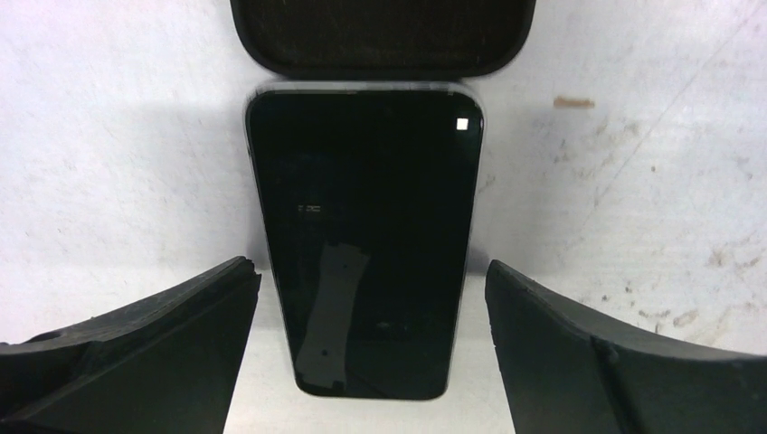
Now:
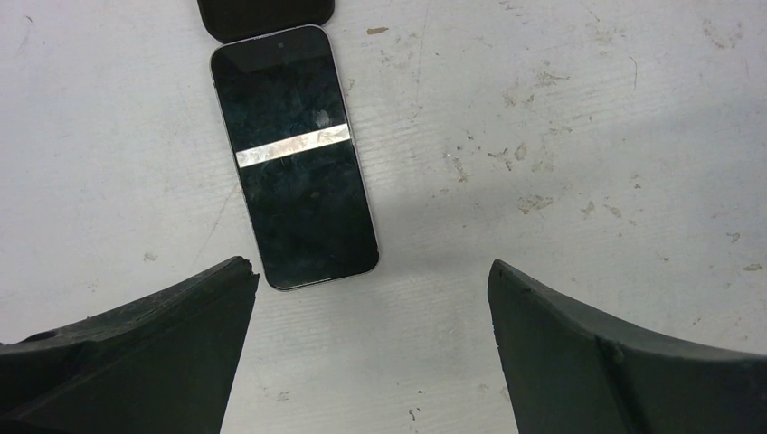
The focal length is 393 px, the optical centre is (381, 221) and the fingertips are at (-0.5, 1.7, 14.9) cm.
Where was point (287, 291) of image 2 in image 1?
[313, 397]
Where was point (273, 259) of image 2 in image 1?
[301, 363]
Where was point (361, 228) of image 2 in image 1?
[432, 354]
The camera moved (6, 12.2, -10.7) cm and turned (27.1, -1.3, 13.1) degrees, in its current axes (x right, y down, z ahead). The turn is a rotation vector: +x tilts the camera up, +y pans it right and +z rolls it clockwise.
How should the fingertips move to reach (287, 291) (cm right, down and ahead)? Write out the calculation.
Same point in image 1: (313, 397)
Lens distortion: small
Without the rotation = (313, 397) rotated by (-27.1, 1.3, -13.1) degrees = (382, 725)
Shift in y = 725 − 291 = 434 px
Pixels from centre = 725 − 221 = 504 px
Depth = (focal length × move down − pixels from centre × move ahead) ÷ shift = (393 × 12.2 − 504 × (-10.7)) ÷ 434 = (4794.6 − (-5392.8)) ÷ 434 = 10187.4 ÷ 434 = 23.5 cm
Right of the camera = (x − centre x) × depth ÷ focal length = (287 − 381) × 23.5 ÷ 393 = -5.6 cm
Down from the camera = (y − centre y) × depth ÷ focal length = (291 − 221) × 23.5 ÷ 393 = 4.2 cm
From the fingertips = (right, down, depth) − fingertips = (-5.6, 4.2, 23.5) − (-0.5, 1.7, 14.9) = (-5.1, 2.5, 8.6) cm
Is that point where the fingertips would close? no
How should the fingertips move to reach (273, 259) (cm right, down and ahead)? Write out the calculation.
Same point in image 1: (301, 363)
Lens distortion: small
Without the rotation = (301, 363) rotated by (-27.1, 1.3, -13.1) degrees = (355, 661)
Shift in y = 661 − 259 = 402 px
Pixels from centre = 661 − 221 = 440 px
Depth = (focal length × move down − pixels from centre × move ahead) ÷ shift = (393 × 12.2 − 440 × (-10.7)) ÷ 402 = (4794.6 − (-4708)) ÷ 402 = 9502.6 ÷ 402 = 23.6 cm
Right of the camera = (x − centre x) × depth ÷ focal length = (273 − 381) × 23.6 ÷ 393 = -6.5 cm
Down from the camera = (y − centre y) × depth ÷ focal length = (259 − 221) × 23.6 ÷ 393 = 2.3 cm
From the fingertips = (right, down, depth) − fingertips = (-6.5, 2.3, 23.6) − (-0.5, 1.7, 14.9) = (-6.0, 0.6, 8.7) cm
Is that point where the fingertips would close? no
